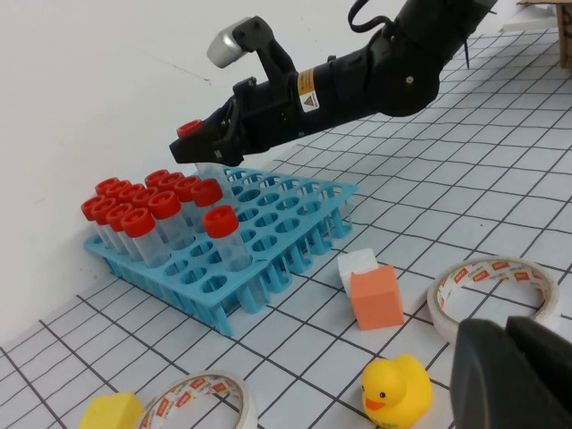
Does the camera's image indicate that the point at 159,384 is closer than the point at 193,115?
Yes

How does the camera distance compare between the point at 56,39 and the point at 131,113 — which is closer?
the point at 56,39

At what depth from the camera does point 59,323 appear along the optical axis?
598mm

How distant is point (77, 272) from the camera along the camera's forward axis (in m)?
0.638

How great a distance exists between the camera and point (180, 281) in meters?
0.498

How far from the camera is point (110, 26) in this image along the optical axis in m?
0.610

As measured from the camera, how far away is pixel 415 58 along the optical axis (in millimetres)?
421

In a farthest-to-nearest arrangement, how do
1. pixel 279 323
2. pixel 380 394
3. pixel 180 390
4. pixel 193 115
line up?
pixel 193 115
pixel 279 323
pixel 180 390
pixel 380 394

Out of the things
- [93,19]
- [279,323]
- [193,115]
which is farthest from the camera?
[193,115]

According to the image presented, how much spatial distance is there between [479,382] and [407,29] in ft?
1.209

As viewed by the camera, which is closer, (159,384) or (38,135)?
(159,384)

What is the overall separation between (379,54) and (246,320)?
0.256 metres

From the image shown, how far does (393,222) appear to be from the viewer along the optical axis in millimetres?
553

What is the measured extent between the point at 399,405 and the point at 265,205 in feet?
0.983

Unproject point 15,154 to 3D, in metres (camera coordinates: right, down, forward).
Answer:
(-0.283, -0.067, 0.570)

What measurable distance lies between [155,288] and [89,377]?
106 millimetres

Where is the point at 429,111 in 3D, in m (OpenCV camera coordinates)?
(0.202, -0.154, 0.781)

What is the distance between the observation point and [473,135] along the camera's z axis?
2.200 ft

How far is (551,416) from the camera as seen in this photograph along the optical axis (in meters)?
0.077

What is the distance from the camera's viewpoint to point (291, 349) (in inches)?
17.40

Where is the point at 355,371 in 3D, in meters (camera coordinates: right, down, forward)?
(0.049, 0.112, 0.401)

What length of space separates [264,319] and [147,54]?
357 millimetres

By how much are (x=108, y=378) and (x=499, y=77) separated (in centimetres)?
67.3
